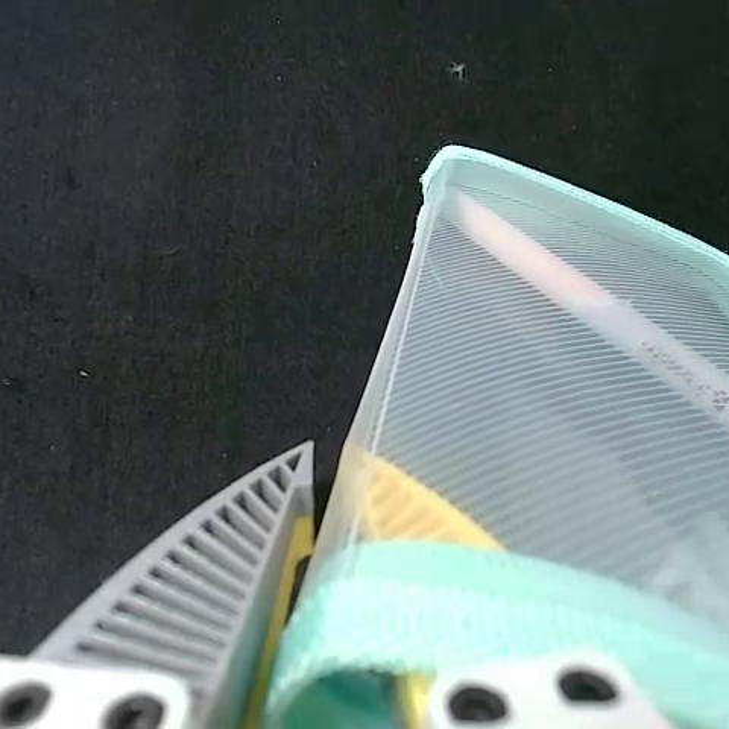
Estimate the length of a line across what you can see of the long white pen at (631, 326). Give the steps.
True size ≈ 1.2 cm
Endpoints: (618, 346), (641, 314)
Size in pixels = √((641 - 618)² + (346 - 314)²) = 39 px
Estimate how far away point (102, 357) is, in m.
0.216
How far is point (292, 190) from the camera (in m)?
0.213
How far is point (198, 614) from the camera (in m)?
0.093
